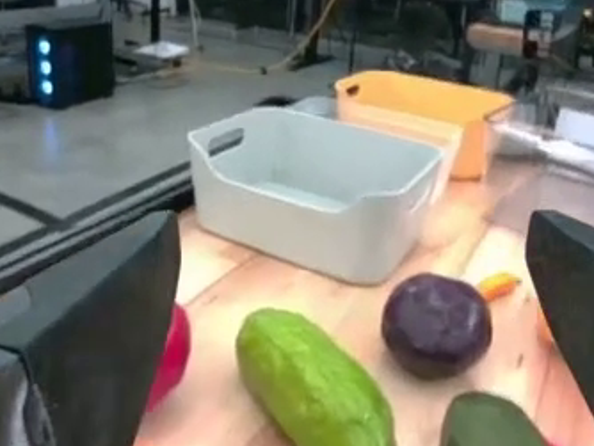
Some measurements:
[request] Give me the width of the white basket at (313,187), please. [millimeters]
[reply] 199 millimeters
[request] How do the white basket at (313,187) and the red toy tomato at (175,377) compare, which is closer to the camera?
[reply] the red toy tomato
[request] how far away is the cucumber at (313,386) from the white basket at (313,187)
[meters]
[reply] 0.311 meters
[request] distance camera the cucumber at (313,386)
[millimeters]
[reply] 283 millimeters
